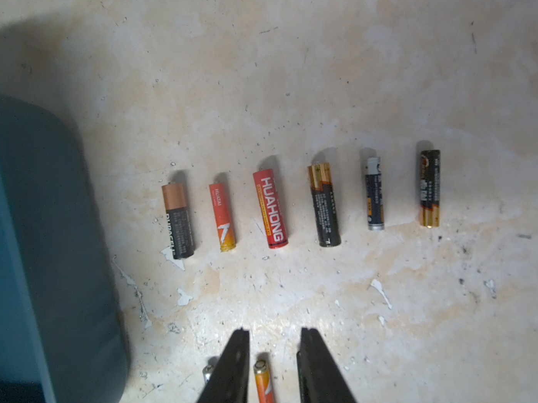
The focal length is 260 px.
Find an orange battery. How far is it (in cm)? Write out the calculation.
Position in the image: (226, 233)
Opposite edges: (216, 184), (229, 250)
Size in the image = √((229 - 216)² + (250 - 184)²) = 67 px
True size ≈ 4.2 cm
Depth = focal length × true size / size in the image = 260 × 4.2 / 67 = 16.3 cm
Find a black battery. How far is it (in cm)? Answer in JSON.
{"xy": [321, 181], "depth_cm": 15.8}
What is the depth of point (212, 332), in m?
0.187
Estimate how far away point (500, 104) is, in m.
0.153
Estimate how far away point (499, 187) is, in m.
0.155
